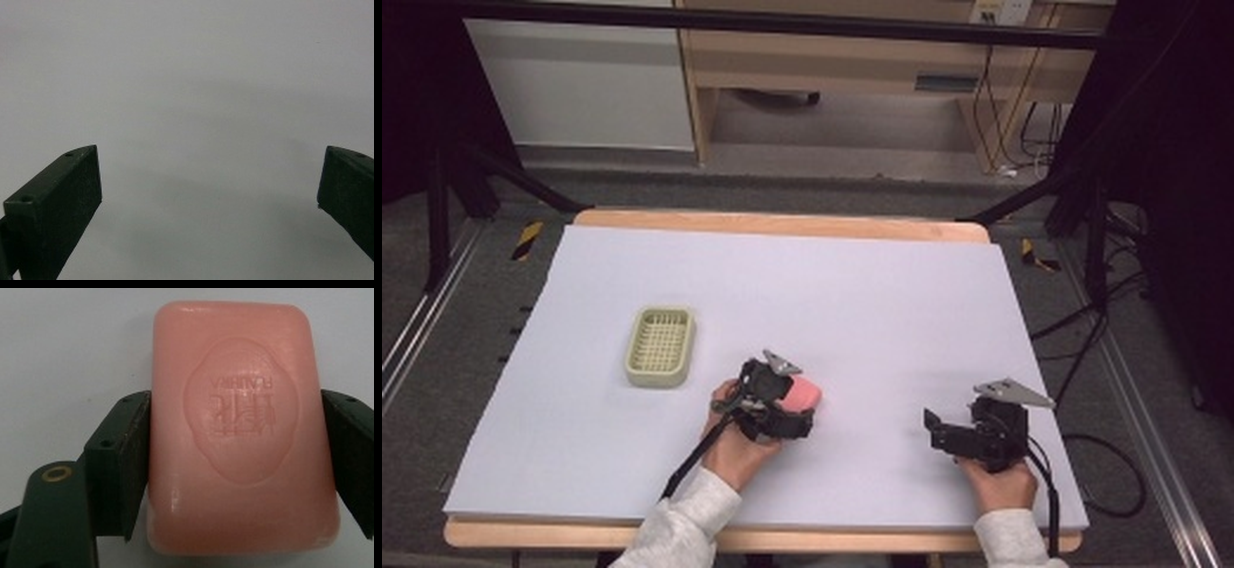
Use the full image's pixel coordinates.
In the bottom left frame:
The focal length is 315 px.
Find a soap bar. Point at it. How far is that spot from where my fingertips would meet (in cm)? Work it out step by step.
Where the fingertips would meet: pixel (228, 417), depth ≈ 11.4 cm
Soap bar: pixel (243, 432), depth ≈ 8.0 cm
Forward = object depth - fingertip depth = 8.0 - 11.4 = -3.4 cm
Right of the fingertips ≈ 0.1 cm
Down from the fingertips ≈ 0.2 cm
Distance = sqrt(forward^2 + right^2 + down^2) = sqrt((-3.4)^2 + 0.1^2 + 0.2^2) = 3.4 cm
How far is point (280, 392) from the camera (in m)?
0.083
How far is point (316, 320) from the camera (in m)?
0.138
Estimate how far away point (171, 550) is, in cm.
7.5
